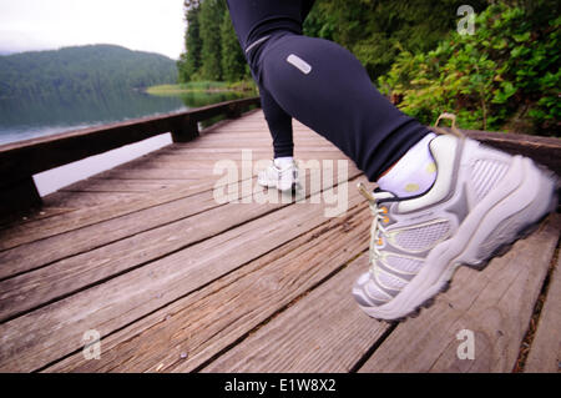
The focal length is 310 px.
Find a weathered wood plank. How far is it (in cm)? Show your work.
Position in the image: (223, 295)
Endpoints: (46, 369), (368, 227)
Span in pixels = sqrt((368 - 46)^2 + (369 - 227)^2) = 352 px
Actual span: about 74.6 cm
Distance = focal length * actual span / span in pixels = 310 * 74.6 / 352 = 65.7 cm
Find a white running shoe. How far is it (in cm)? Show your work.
Position in the image: (279, 176)
Endpoints: (257, 179), (297, 175)
Span in pixels = sqrt((297 - 257)^2 + (179 - 175)^2) = 40 px
Actual span: about 14.0 cm
Distance = focal length * actual span / span in pixels = 310 * 14.0 / 40 = 108.5 cm
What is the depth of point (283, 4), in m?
0.668
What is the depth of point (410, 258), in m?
0.580
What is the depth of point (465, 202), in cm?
54.4
